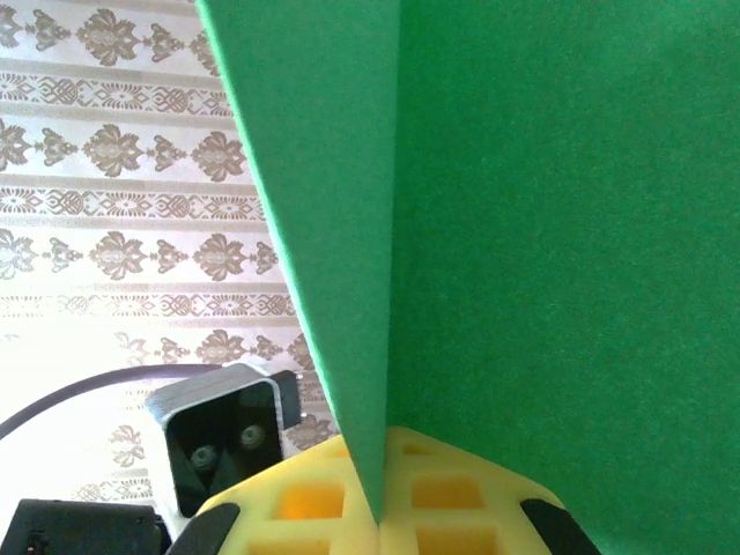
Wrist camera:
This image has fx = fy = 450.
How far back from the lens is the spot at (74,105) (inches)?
Maybe 22.8 in.
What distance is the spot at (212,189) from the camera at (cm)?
I'd say 63.4 cm.
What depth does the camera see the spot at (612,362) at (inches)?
Depth: 4.5 in.
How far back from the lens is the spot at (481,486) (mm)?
Maybe 68 mm.
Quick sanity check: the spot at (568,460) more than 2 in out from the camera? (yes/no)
yes
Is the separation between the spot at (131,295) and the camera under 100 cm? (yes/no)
yes
